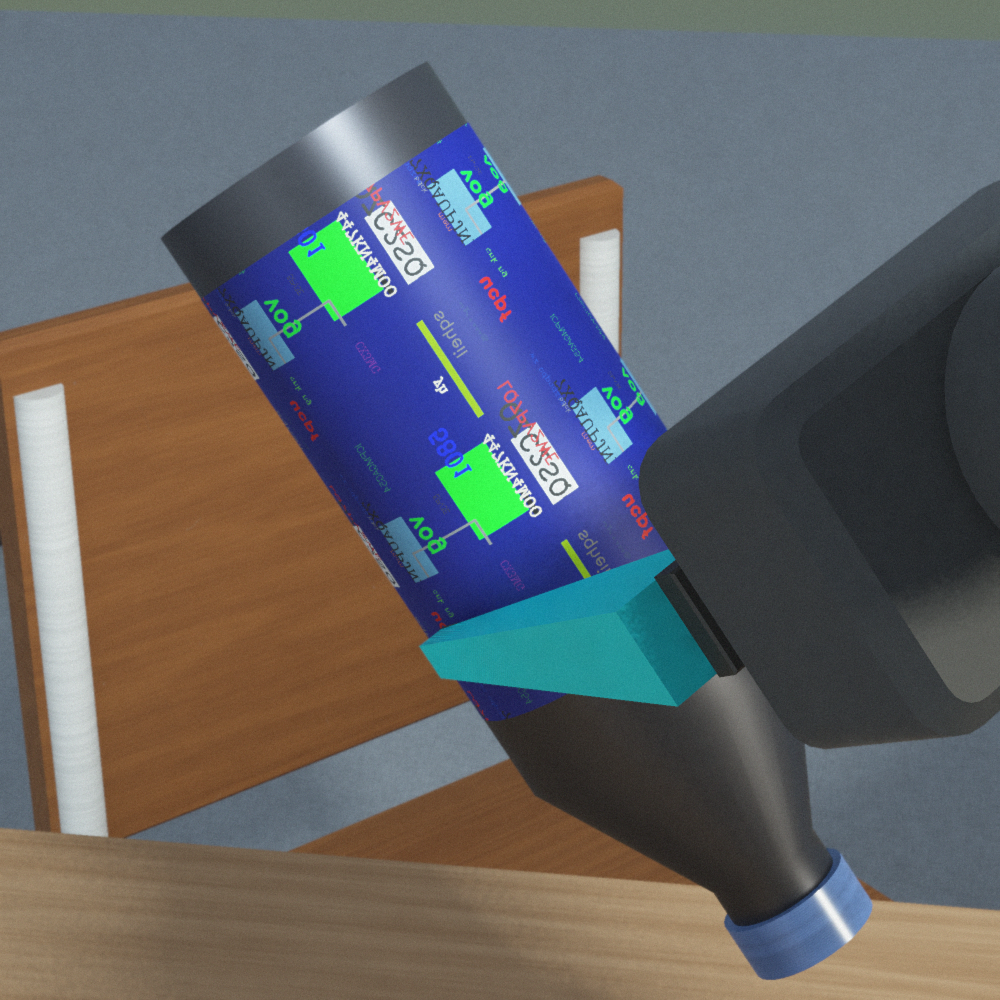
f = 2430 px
Question: How far does the camera sit from the bottle at [502, 479]?
Answer: 0.483 m

Question: I want to know how far the bottle at [502, 479] is from the spot at [977, 528].
Answer: 0.144 m

Question: Compared with the spot at [981, 454], is the spot at [639, 557] farther from the camera? True or false?
Answer: true

